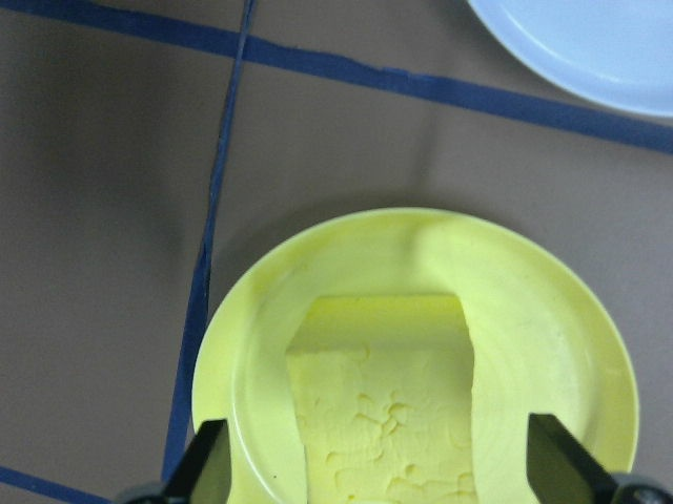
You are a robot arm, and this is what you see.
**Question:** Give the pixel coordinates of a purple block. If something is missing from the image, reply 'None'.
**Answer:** None

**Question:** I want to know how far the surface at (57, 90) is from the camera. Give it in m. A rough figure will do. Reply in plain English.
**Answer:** Close to 0.22 m.

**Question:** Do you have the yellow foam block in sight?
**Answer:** Yep.

